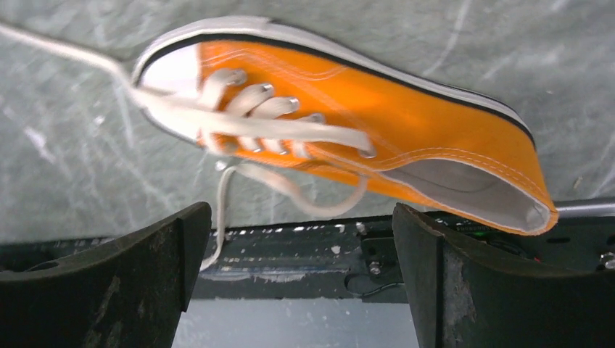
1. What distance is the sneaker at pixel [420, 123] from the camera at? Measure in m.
0.169 m
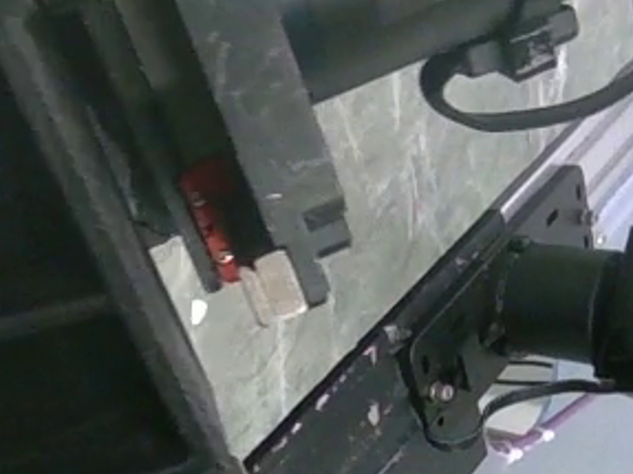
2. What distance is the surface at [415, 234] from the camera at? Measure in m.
0.489 m
